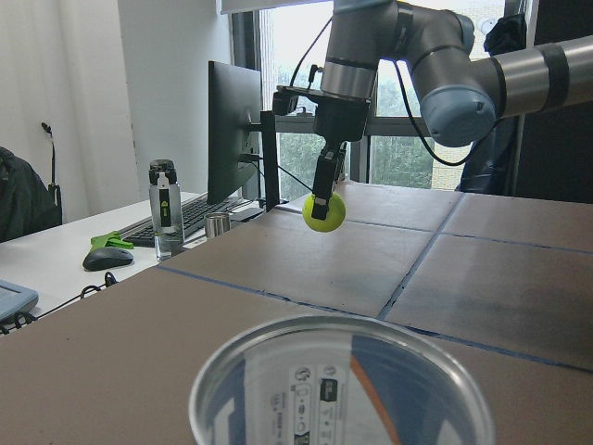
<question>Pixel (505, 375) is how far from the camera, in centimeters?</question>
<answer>44.7 centimeters</answer>
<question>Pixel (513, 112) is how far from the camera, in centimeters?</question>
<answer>50.0 centimeters</answer>
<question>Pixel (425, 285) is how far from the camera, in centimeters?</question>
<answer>65.6 centimeters</answer>
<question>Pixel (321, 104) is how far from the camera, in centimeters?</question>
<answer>55.2 centimeters</answer>
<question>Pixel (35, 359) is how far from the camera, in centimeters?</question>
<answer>48.5 centimeters</answer>
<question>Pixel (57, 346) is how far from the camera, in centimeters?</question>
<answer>50.9 centimeters</answer>
